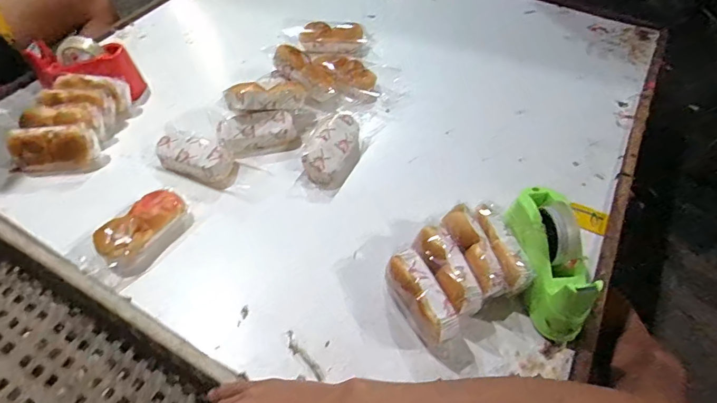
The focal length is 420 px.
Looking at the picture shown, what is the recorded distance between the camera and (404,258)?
56.9cm

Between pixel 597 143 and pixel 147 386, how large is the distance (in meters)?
0.861

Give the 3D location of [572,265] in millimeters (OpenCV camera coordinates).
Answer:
(283, 85, 550)

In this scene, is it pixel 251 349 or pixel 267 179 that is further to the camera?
pixel 267 179

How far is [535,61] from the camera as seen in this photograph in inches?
36.95

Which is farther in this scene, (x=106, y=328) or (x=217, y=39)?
(x=217, y=39)

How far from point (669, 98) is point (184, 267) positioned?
0.779 m

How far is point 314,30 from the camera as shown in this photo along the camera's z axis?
0.980 meters

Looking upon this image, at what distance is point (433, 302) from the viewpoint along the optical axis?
528 millimetres

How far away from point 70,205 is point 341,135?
0.481 m

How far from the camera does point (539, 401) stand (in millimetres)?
306

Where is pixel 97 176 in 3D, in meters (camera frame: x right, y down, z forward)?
(-0.478, -0.045, 0.759)

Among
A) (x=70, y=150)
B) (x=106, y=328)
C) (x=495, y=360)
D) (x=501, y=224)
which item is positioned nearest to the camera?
(x=106, y=328)

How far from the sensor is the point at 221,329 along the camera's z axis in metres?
0.572

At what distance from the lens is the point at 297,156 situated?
74.3 cm

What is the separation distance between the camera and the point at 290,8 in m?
1.189

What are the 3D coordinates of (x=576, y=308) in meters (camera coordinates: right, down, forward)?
(0.274, 0.135, 0.521)

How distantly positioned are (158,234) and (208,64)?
0.520 m

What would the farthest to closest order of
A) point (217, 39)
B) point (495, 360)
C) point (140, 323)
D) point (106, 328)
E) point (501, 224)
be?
point (217, 39) > point (501, 224) > point (495, 360) > point (106, 328) > point (140, 323)

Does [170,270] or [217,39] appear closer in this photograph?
[170,270]

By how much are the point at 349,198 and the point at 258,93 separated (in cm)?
25.6

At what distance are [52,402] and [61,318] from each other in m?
0.098

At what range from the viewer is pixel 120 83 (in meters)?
0.818
